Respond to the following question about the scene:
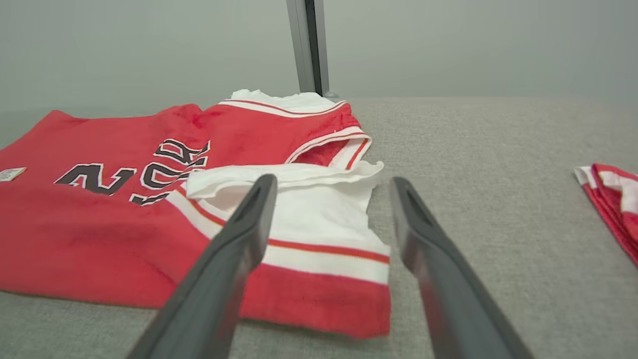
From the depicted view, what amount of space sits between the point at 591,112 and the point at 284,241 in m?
0.365

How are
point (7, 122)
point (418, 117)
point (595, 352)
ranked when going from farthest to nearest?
point (7, 122)
point (418, 117)
point (595, 352)

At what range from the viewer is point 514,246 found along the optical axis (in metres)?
0.169

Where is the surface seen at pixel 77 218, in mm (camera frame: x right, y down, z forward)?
(-163, 26, 203)

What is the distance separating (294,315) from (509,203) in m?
0.162

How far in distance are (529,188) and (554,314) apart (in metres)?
0.098

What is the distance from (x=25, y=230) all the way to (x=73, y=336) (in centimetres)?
9.5

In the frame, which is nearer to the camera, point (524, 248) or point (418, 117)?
point (524, 248)

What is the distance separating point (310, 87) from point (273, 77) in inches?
3.40

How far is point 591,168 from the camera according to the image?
19.8cm

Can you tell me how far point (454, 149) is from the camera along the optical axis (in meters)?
0.251

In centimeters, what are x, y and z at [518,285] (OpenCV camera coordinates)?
(10.7, 5.7, 15.1)

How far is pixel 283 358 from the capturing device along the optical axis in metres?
0.139

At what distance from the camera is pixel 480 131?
0.273 meters

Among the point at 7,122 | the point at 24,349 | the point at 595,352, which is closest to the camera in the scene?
the point at 595,352

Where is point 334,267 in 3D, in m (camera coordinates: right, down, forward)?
(0.007, 0.039, 0.131)

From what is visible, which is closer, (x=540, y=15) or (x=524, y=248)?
(x=524, y=248)

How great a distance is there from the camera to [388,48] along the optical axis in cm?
59.8

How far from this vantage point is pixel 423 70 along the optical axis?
2.005ft

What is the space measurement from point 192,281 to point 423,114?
30.0cm

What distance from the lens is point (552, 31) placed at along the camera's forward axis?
1.696 feet

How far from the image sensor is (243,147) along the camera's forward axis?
0.891 feet
